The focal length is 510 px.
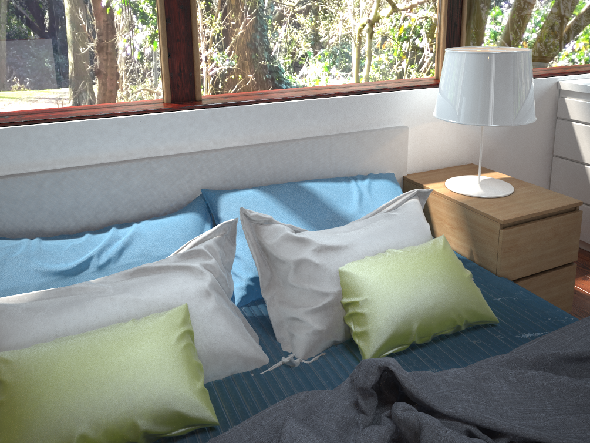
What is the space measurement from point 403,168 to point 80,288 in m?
1.47

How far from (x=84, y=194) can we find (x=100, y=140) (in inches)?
7.8

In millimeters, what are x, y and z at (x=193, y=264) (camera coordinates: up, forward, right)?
(-120, 1544, -297)

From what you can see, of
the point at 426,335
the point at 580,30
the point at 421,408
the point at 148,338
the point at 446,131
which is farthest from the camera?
the point at 580,30

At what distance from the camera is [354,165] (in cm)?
224

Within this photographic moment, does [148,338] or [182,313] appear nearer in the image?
[148,338]

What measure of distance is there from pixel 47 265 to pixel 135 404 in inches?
23.0

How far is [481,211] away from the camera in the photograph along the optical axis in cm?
196

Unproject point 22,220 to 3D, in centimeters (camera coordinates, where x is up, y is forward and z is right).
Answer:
(1, 175, -92)

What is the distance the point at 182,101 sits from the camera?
6.51 feet

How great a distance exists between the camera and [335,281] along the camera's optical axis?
62.6 inches

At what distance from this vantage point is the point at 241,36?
2.00 meters

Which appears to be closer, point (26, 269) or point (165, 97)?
point (26, 269)

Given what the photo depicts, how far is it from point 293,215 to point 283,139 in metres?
0.36

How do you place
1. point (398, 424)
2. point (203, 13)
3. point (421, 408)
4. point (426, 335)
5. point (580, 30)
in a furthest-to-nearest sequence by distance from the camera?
point (580, 30) > point (203, 13) > point (426, 335) > point (421, 408) > point (398, 424)

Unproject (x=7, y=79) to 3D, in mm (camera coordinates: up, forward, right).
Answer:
(488, 1721, -999)

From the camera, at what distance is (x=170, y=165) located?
189 cm

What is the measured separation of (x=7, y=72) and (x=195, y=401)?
1271mm

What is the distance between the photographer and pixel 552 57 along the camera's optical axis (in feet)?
9.08

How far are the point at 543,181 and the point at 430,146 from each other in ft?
2.82

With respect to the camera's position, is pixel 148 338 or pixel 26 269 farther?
pixel 26 269

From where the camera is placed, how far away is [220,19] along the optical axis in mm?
1942

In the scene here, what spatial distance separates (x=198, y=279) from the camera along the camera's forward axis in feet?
5.01
